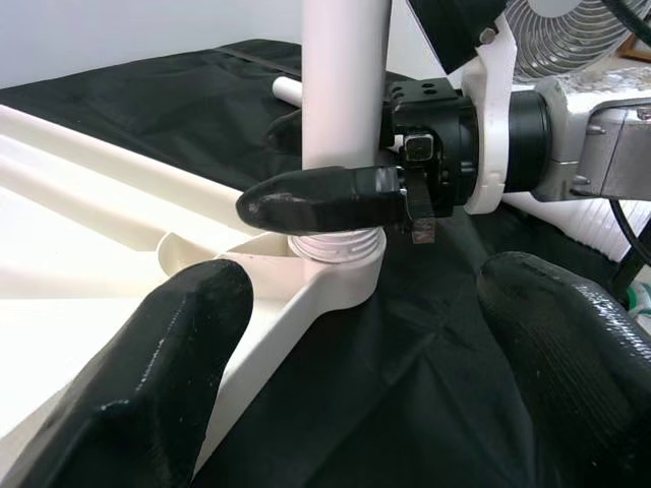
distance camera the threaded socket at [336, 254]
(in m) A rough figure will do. 0.20 meters
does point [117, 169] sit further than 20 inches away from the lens No
